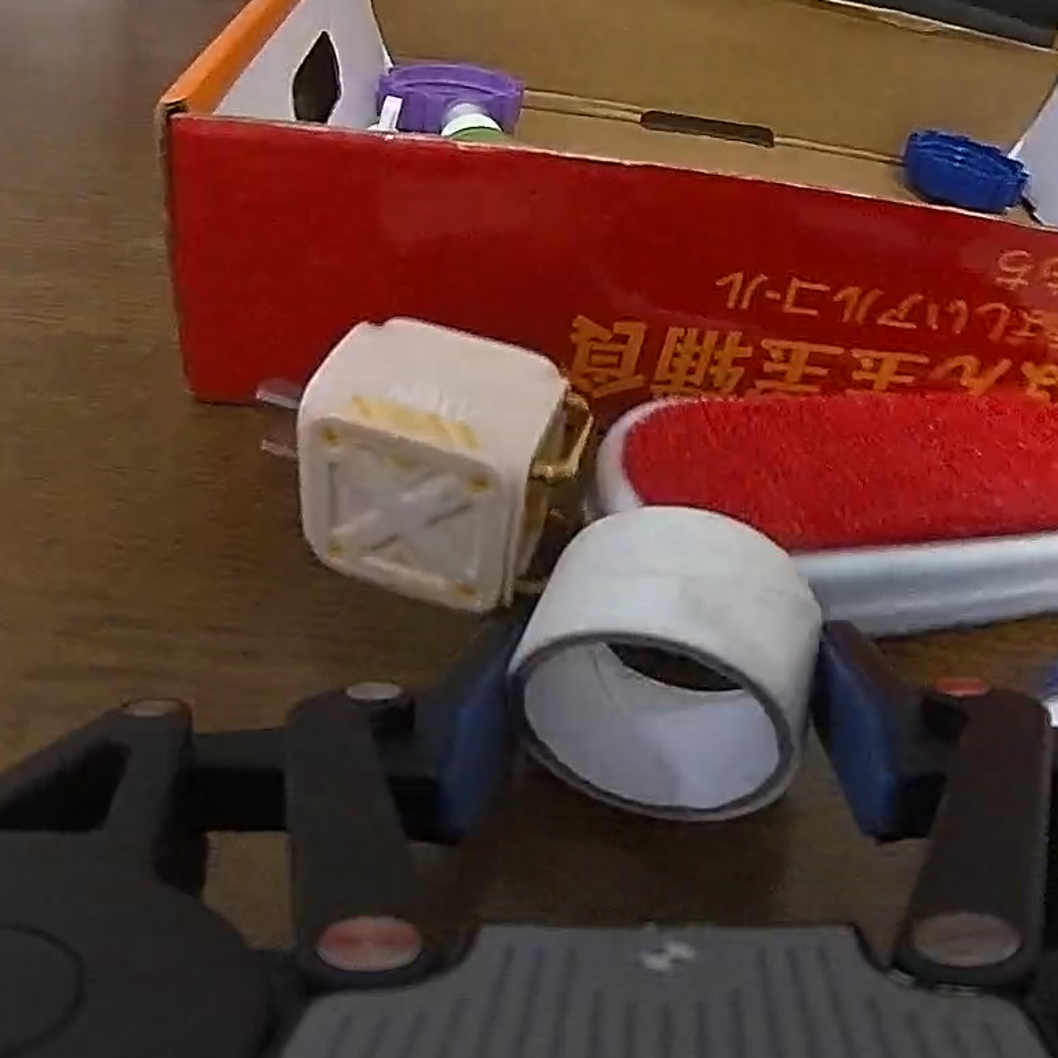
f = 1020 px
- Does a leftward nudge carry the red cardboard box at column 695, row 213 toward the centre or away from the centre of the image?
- toward the centre
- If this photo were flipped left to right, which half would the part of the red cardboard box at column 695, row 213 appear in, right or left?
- left
